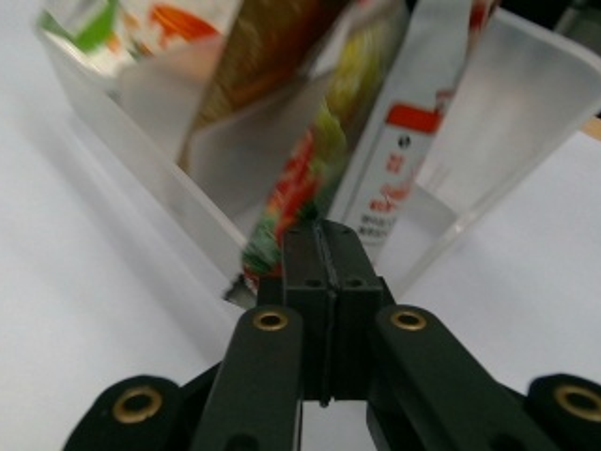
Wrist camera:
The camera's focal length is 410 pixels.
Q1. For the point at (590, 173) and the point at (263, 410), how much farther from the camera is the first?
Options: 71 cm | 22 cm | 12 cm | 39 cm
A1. 22 cm

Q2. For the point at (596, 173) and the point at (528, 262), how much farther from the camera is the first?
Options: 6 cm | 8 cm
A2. 6 cm

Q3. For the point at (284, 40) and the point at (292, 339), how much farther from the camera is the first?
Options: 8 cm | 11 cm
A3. 8 cm

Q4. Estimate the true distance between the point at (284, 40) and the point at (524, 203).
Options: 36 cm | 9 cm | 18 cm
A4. 18 cm

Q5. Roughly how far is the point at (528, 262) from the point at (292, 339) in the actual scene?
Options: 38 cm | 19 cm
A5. 19 cm

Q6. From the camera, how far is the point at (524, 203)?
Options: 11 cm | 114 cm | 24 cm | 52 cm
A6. 24 cm

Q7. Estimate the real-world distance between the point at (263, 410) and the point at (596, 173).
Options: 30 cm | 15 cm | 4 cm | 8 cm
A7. 30 cm

